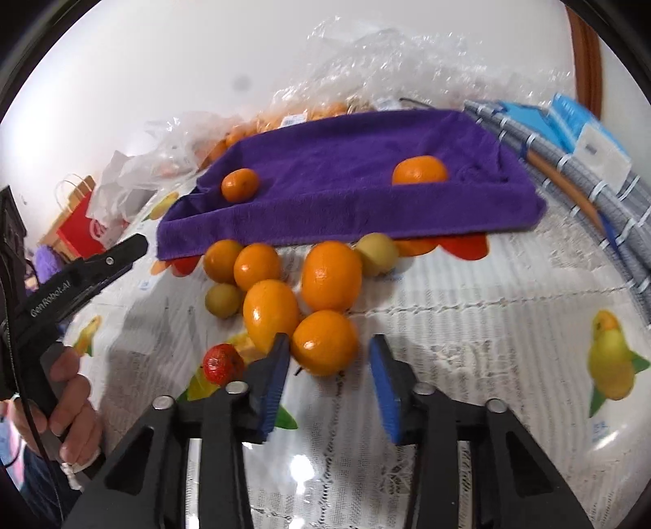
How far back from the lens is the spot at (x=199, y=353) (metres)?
0.146 m
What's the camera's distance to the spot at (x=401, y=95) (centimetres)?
30.4 cm
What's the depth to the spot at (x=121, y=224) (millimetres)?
510 mm
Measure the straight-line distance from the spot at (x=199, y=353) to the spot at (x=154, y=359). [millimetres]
49 mm
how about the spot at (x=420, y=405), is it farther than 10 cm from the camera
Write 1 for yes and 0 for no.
0
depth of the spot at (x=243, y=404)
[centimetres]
7.0 cm
